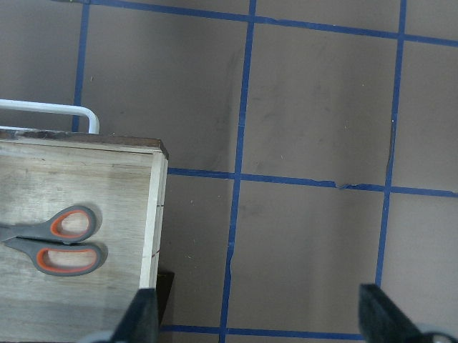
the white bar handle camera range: 13.8 inches
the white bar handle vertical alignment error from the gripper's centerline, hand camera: 4.3 inches up
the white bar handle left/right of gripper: left
